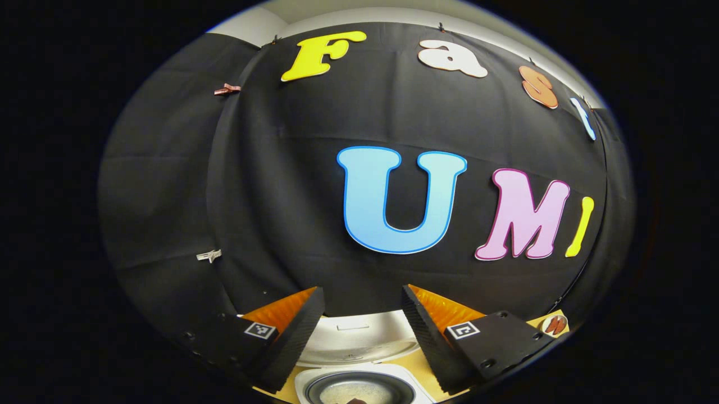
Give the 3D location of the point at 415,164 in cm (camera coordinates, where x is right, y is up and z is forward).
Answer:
(13.1, 11.5, 41.0)

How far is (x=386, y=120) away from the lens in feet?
1.346

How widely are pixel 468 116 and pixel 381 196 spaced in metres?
0.344

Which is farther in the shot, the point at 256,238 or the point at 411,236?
the point at 256,238

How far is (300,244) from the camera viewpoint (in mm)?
475

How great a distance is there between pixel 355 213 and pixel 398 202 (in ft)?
0.365

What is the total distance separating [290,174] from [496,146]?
0.567 metres

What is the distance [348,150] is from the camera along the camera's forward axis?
0.439m

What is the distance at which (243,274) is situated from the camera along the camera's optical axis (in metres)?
0.518

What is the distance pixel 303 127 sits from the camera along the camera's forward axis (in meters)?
0.454

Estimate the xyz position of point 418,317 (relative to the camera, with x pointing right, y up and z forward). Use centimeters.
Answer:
(3.9, -8.5, 9.4)

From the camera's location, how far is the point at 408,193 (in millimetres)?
417

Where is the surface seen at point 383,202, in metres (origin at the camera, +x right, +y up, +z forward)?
(0.053, 0.010, 0.430)

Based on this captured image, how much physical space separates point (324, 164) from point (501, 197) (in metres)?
0.479

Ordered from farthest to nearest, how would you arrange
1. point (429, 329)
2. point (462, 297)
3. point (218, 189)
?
point (218, 189), point (462, 297), point (429, 329)

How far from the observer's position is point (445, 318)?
0.083 metres

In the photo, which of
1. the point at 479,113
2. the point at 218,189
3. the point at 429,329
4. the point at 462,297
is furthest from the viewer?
the point at 218,189

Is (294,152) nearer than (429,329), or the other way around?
(429,329)

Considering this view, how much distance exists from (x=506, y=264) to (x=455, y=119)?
1.580 feet

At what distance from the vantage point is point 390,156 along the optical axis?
0.421 meters

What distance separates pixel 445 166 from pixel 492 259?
0.315 metres

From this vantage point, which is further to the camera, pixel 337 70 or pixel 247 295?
pixel 247 295

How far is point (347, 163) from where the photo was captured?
1.455ft
